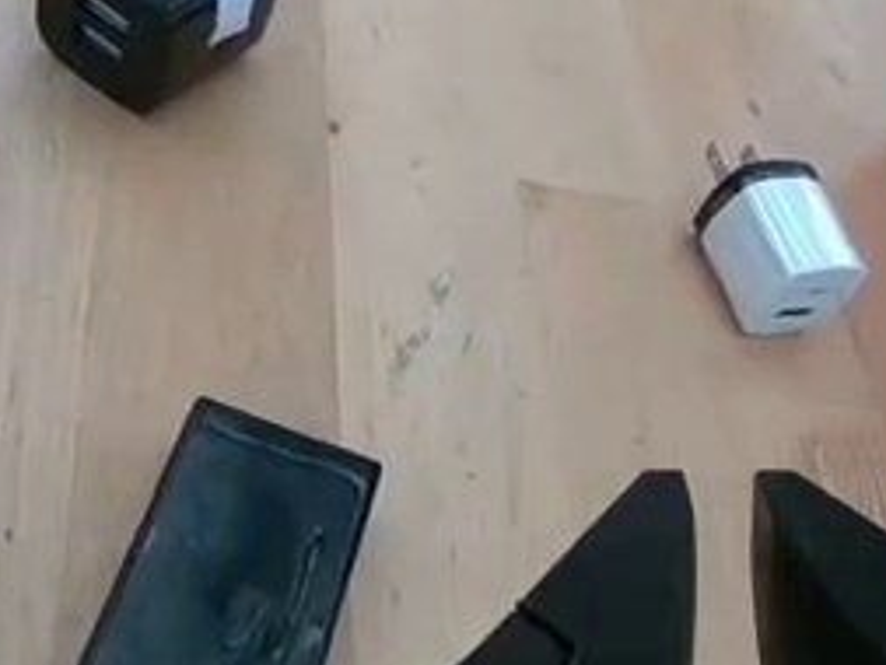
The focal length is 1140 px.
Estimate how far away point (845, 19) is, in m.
0.410
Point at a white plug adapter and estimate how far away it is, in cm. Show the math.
Pixel: (768, 229)
Edge pixels: (737, 165), (817, 325)
Apparent size = sqrt((817 - 737)^2 + (325 - 165)^2) = 179 px
Physical size ≈ 4.5 cm
Distance from the camera = focal length * physical size / apparent size = 1140 * 4.5 / 179 = 28.7 cm
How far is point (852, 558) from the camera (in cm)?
8.2
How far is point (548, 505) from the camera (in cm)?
23.2
